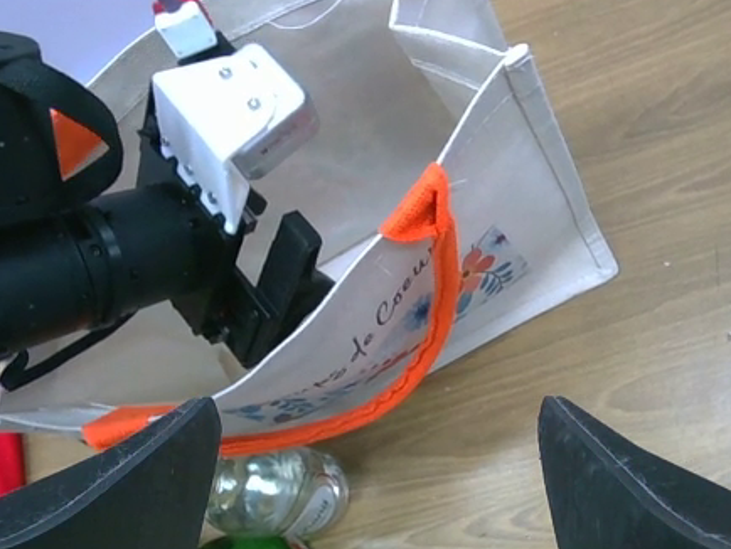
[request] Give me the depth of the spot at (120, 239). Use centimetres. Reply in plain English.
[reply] The distance from the camera to the spot at (120, 239) comes out to 29 cm.
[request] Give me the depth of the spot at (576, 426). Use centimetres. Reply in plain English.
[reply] The distance from the camera to the spot at (576, 426) comes out to 12 cm.
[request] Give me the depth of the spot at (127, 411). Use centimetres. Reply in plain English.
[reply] The distance from the camera to the spot at (127, 411) comes out to 33 cm.
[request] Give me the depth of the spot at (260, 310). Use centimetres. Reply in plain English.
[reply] The distance from the camera to the spot at (260, 310) comes out to 34 cm.
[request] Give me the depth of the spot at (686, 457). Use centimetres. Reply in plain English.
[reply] The distance from the camera to the spot at (686, 457) comes out to 42 cm.
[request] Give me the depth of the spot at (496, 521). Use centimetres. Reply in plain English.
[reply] The distance from the camera to the spot at (496, 521) comes out to 46 cm.
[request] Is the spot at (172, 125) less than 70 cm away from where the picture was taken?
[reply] Yes
